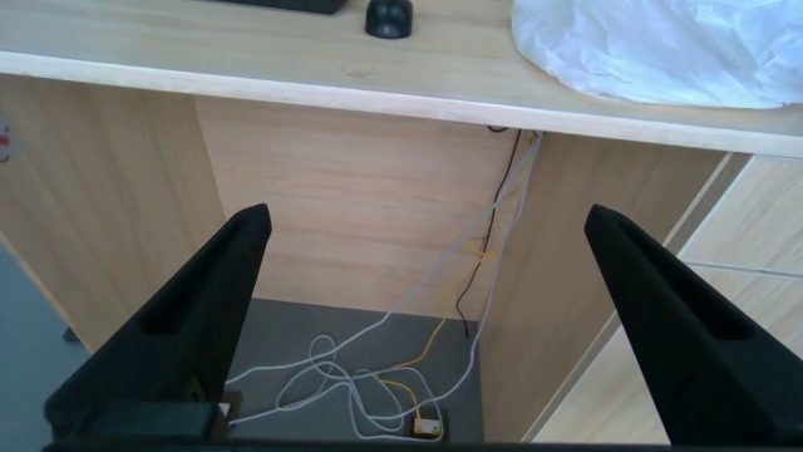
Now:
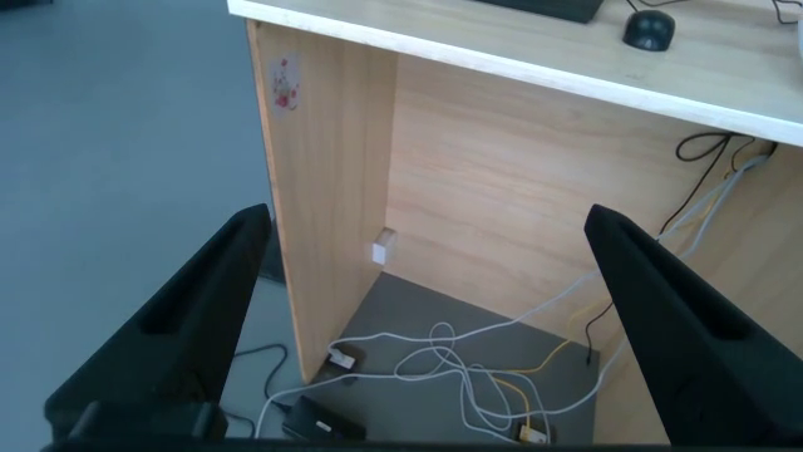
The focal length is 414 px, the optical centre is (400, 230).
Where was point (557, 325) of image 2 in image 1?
[430, 307]
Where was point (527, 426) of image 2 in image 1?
[419, 418]
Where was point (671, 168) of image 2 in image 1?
[488, 141]
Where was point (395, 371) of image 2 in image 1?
[277, 403]
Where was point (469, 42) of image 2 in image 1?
[147, 54]
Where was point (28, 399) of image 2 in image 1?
out of view
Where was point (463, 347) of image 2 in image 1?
[345, 355]
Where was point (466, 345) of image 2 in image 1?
[348, 353]
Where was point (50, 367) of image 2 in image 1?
out of view
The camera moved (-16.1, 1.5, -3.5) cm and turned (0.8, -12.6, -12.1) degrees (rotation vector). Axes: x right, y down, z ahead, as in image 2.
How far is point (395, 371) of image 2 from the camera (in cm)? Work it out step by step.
Match in image 1: (277, 403)
Lens distortion: small
With the camera's turn undone = (277, 403) rotated by (-0.8, 12.6, 12.1) degrees = (338, 382)
Shift in x = 338 - 395 = -57 px
Pixels from centre = 338 - 400 = -62 px
Depth = (focal length × move right - pixels from centre × move ahead) / shift = (414 × (-16.1) - (-62) × (-3.5)) / (-57) = (-6665.4 - 217) / (-57) = -6882.4 / (-57) = 120.7 cm
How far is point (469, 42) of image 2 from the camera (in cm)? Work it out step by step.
Match in image 1: (147, 54)
Lens distortion: small
With the camera's turn undone = (147, 54) rotated by (-0.8, 12.6, 12.1) degrees = (296, 41)
Shift in x = 296 - 469 = -173 px
Pixels from centre = 296 - 400 = -104 px
Depth = (focal length × move right - pixels from centre × move ahead) / shift = (414 × (-16.1) - (-104) × (-3.5)) / (-173) = (-6665.4 - 364) / (-173) = -7029.4 / (-173) = 40.6 cm
